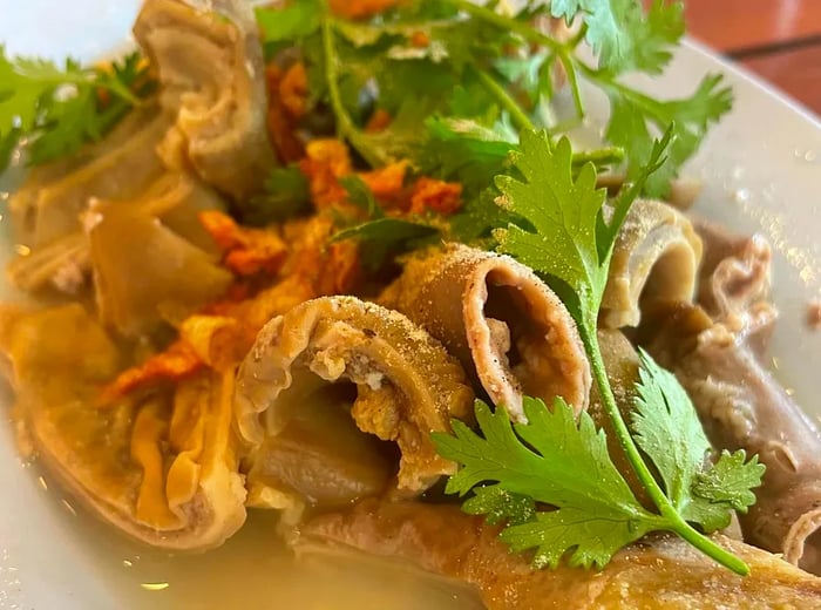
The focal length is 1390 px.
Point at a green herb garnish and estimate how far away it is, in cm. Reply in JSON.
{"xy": [578, 448], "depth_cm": 19.1}
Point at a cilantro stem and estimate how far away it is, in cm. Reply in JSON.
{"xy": [643, 466], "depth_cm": 19.2}
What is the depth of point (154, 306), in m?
0.244
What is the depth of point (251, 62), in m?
0.252
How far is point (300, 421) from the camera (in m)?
0.220
